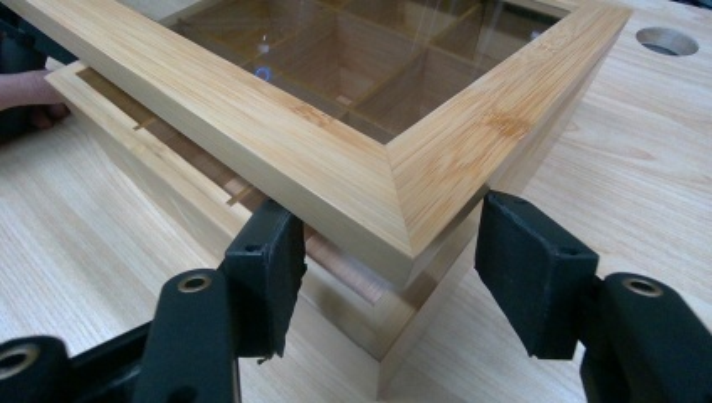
Input: i need the depth for the surface at x=694, y=22
A rough figure will do.
Output: 350 millimeters
Input: i need the depth for the surface at x=331, y=375
A rough figure will do.
Output: 172 millimeters
Input: i need the depth for the surface at x=326, y=19
A rough figure will do.
Output: 240 millimeters
